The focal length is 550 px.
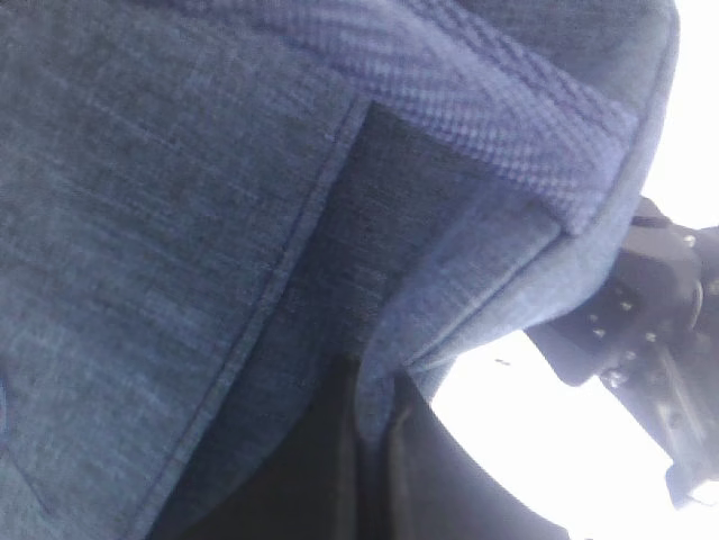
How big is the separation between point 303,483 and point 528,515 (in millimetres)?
28

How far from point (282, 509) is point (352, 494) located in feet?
0.033

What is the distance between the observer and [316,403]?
0.095 meters

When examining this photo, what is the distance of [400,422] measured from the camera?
0.089 m

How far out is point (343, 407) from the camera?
0.094m

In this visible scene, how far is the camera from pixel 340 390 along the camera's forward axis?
0.099 m

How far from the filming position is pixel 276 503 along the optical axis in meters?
0.068

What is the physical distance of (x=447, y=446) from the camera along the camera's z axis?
0.271ft

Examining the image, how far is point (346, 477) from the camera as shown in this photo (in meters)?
0.075

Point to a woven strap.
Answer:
[494,125]

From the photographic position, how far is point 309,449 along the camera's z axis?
82mm

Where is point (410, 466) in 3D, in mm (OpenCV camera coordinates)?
(7, 30, 77)

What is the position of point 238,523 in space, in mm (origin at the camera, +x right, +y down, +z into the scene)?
(-14, 31, 63)
